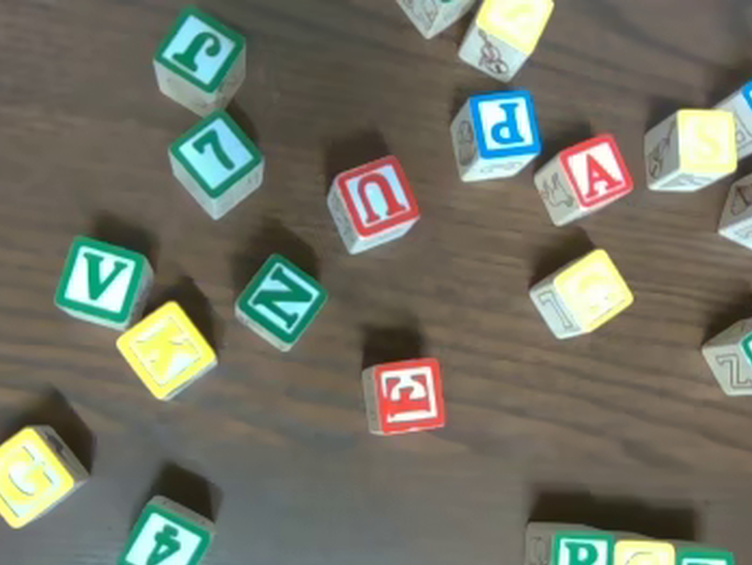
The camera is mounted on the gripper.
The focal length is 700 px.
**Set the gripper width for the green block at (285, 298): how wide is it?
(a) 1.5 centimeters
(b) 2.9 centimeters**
(b)

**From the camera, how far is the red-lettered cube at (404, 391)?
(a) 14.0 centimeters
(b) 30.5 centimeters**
(b)

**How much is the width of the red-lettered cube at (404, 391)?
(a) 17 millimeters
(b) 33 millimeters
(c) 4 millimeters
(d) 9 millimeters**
(b)

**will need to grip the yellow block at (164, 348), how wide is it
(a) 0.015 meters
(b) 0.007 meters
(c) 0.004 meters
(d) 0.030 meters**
(d)

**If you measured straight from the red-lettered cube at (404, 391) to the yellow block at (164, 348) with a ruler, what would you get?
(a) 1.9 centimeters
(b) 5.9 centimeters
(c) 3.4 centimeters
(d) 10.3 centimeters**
(d)

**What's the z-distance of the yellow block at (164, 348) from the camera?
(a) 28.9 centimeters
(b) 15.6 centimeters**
(a)

